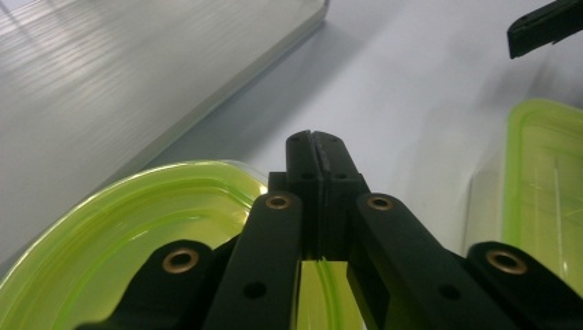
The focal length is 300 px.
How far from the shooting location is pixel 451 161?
0.625 feet

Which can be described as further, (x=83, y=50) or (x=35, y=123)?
(x=83, y=50)

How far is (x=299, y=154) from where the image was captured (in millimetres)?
104

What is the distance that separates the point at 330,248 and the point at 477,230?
5.01 inches

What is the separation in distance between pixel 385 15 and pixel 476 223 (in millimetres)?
183

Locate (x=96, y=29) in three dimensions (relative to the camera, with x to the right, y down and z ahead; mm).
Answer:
(-133, -93, 202)

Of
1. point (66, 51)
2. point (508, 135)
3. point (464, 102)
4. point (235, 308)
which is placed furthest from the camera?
point (464, 102)

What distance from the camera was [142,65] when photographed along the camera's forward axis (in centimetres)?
19.0

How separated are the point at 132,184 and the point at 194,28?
12.7 cm

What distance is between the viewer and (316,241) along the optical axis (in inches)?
3.48

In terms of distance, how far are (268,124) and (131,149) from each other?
81mm

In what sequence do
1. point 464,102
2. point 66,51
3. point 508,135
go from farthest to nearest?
point 464,102, point 66,51, point 508,135

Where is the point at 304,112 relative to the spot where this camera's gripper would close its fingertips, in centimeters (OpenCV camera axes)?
(-0.1, -3.8, 8.8)

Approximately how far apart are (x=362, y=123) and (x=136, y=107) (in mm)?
140

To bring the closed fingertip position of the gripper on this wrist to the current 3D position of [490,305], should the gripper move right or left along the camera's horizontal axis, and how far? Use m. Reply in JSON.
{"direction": "right", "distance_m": 0.023}

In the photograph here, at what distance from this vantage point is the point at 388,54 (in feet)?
0.76

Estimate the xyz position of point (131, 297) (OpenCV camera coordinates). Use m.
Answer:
(-0.028, 0.023, 0.052)

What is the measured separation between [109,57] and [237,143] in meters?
0.10

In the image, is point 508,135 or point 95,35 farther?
point 95,35

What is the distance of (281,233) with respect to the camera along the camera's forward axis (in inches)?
2.67

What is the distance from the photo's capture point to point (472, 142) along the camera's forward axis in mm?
199

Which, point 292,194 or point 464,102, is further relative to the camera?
point 464,102

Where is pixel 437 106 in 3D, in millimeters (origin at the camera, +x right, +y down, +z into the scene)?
(104, -42, 211)

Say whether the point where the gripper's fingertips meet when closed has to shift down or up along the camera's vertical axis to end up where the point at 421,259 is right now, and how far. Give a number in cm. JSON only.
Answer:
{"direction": "down", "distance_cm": 1.7}

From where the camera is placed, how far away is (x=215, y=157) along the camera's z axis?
179mm

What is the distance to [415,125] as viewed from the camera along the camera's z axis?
201 mm

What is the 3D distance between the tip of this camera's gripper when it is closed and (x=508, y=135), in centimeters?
9.9
